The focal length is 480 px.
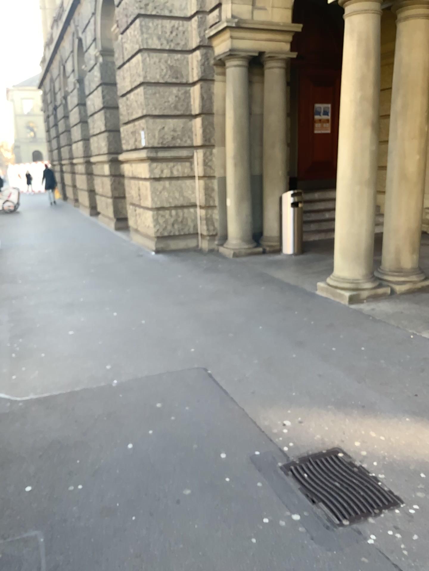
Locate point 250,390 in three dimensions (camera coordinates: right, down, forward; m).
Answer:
(0.26, 0.79, 3.43)

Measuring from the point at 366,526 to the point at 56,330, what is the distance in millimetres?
3345

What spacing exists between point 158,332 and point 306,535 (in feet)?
8.81

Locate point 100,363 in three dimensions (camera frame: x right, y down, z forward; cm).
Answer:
(-91, 68, 389)

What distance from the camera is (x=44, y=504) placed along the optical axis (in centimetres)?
229

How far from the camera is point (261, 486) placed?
244 centimetres

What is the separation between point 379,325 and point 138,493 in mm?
2915

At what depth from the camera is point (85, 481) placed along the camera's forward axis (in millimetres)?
2455

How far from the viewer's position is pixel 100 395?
11.1 ft

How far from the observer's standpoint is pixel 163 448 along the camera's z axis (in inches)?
108

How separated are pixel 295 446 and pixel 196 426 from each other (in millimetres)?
610

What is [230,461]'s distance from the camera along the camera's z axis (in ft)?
8.65

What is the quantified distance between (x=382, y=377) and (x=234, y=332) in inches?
57.6

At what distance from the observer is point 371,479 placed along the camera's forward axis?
249 centimetres

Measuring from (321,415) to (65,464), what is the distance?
1580 millimetres

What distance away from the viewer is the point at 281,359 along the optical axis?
3.91 m

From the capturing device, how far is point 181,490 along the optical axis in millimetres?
2396

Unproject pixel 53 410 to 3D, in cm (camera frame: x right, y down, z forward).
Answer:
(-105, 86, 316)
